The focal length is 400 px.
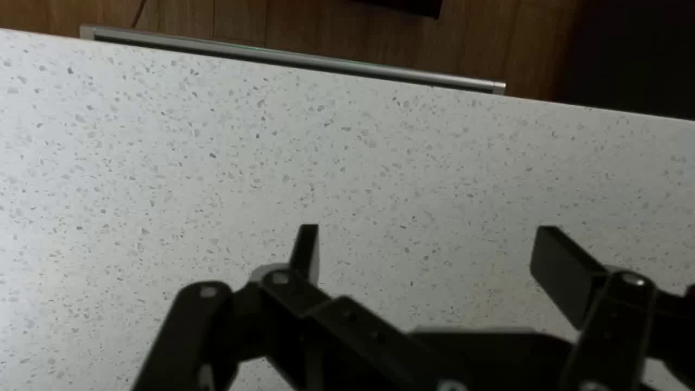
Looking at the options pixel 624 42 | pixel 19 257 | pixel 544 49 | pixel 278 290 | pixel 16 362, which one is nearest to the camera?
pixel 278 290

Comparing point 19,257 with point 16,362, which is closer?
point 19,257

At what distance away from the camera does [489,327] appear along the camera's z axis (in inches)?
12.21

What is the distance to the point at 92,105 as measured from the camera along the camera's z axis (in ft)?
0.79

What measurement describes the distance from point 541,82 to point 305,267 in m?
0.88

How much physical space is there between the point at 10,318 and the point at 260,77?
0.789 feet

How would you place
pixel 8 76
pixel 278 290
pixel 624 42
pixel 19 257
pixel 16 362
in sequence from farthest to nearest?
pixel 624 42
pixel 16 362
pixel 19 257
pixel 8 76
pixel 278 290

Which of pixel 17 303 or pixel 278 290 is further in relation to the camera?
pixel 17 303

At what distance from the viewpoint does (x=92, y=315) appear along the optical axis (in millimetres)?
280

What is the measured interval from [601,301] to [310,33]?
782 mm

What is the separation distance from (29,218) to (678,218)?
45.3 cm

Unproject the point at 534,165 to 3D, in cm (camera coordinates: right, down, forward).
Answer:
(12.7, -2.2, 27.4)

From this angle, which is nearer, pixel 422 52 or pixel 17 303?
pixel 17 303

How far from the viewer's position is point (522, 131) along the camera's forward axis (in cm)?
26.7

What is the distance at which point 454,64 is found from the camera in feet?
2.71

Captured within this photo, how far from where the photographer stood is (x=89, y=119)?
0.792ft

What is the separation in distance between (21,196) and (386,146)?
23.4cm

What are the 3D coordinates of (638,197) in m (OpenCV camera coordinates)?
(0.208, 0.001, 0.289)

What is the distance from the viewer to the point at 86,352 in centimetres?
28.8

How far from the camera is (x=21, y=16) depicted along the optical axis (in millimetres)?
774

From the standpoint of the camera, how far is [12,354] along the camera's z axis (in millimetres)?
283

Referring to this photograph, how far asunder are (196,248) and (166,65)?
11.9 cm

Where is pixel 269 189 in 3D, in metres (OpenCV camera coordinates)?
(-0.054, -0.005, 0.264)
